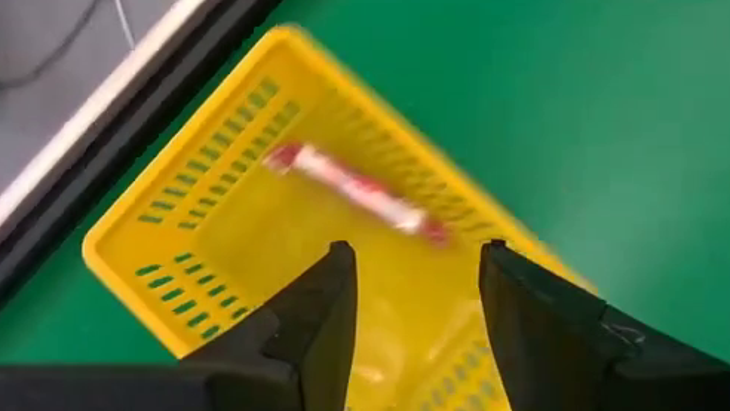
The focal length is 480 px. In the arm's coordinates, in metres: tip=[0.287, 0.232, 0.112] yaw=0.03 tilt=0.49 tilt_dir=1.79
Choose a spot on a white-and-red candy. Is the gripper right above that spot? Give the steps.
White-and-red candy: at (342, 187)
Spot straight below the gripper: (423, 253)
Offset right in the image: about -0.035 m
Offset up in the image: about 0.029 m
Image right, in the arm's axes = (cos(yaw), sin(yaw)) = (cos(0.03), sin(0.03)) = (1.000, 0.030)
Image up, in the arm's axes = (-sin(yaw), cos(yaw)) = (-0.030, 1.000)
Move = offset right * image right + offset up * image up = -0.035 * (1.000, 0.030) + 0.029 * (-0.030, 1.000) = (-0.036, 0.028) m
Target = tip + move = (0.287, 0.232) + (-0.036, 0.028) = (0.251, 0.260) m
Length of the move = sqrt((-0.036)^2 + 0.028^2) = 0.046 m
Lined up (within 0.02 m)? 0.046 >= 0.02, so no
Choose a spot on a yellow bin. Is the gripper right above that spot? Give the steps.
Yellow bin: at (239, 250)
Spot straight below the gripper: (423, 253)
Offset right in the image: about -0.085 m
Offset up in the image: about 0.002 m
Image right, in the arm's axes = (cos(yaw), sin(yaw)) = (cos(0.03), sin(0.03)) = (1.000, 0.030)
Image up, in the arm's axes = (-sin(yaw), cos(yaw)) = (-0.030, 1.000)
Move = offset right * image right + offset up * image up = -0.085 * (1.000, 0.030) + 0.002 * (-0.030, 1.000) = (-0.085, -0.001) m
Target = tip + move = (0.287, 0.232) + (-0.085, -0.001) = (0.202, 0.231) m
Length of the move = sqrt((-0.085)^2 + (-0.001)^2) = 0.085 m
Lined up (within 0.02 m)? 0.085 >= 0.02, so no
